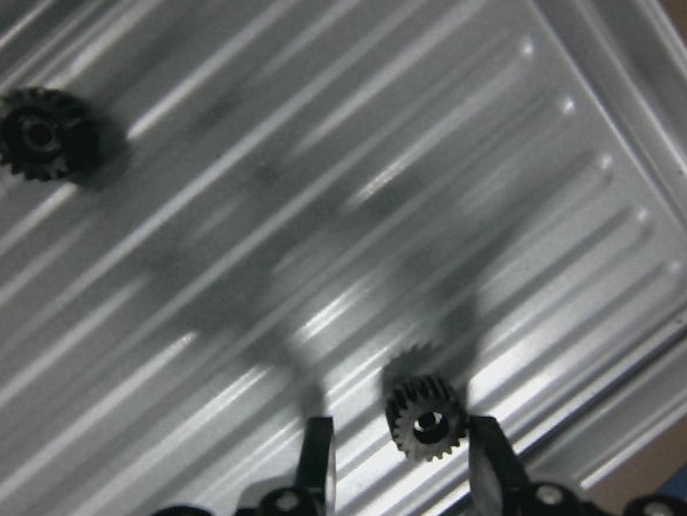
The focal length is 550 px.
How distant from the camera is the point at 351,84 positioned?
0.474 ft

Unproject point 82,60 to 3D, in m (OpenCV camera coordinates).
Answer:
(-0.066, -0.050, 0.140)

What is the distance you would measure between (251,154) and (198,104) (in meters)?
0.018

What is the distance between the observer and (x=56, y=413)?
0.521 ft

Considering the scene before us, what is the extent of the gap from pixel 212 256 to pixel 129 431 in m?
0.058

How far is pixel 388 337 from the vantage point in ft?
0.522

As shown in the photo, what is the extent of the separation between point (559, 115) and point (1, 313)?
0.532 ft

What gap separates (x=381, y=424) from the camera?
0.540 feet

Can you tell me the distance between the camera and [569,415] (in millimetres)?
168

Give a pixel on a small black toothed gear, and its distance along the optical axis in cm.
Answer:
(426, 418), 15.9 cm

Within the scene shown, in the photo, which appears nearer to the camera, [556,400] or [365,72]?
[365,72]

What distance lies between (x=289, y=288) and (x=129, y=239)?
45 millimetres

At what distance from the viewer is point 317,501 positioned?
0.117 m

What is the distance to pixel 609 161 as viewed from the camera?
0.499 ft

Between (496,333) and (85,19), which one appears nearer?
(85,19)

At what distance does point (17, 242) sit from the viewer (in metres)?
0.148

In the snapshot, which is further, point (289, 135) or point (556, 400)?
point (556, 400)

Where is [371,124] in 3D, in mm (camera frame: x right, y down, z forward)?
(8, -36, 147)
